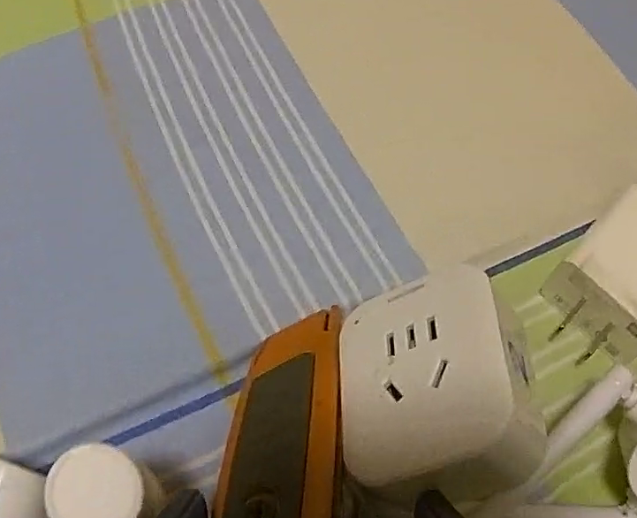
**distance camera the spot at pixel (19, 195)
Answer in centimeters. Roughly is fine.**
22 centimeters

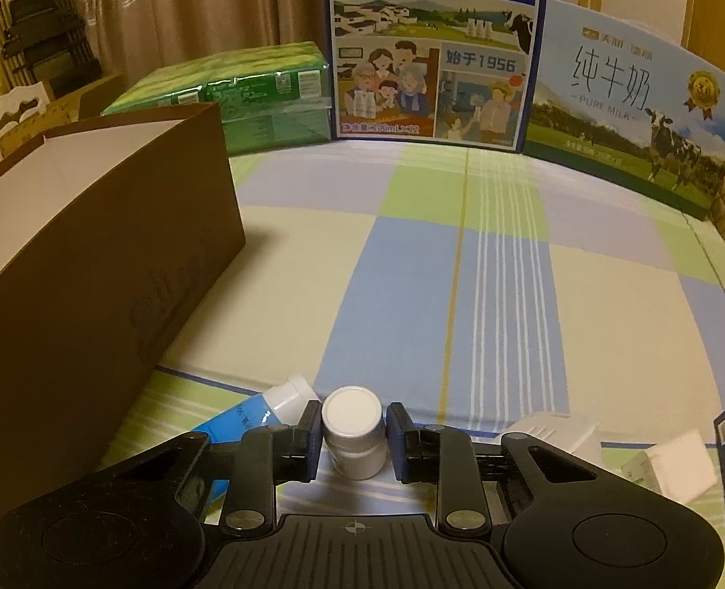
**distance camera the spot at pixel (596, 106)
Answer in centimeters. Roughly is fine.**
32 centimeters

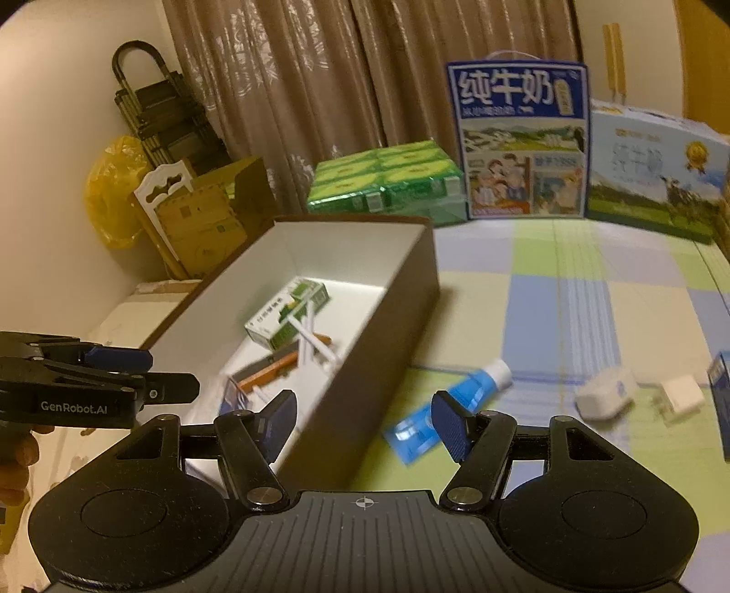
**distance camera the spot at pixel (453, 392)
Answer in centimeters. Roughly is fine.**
33 centimeters

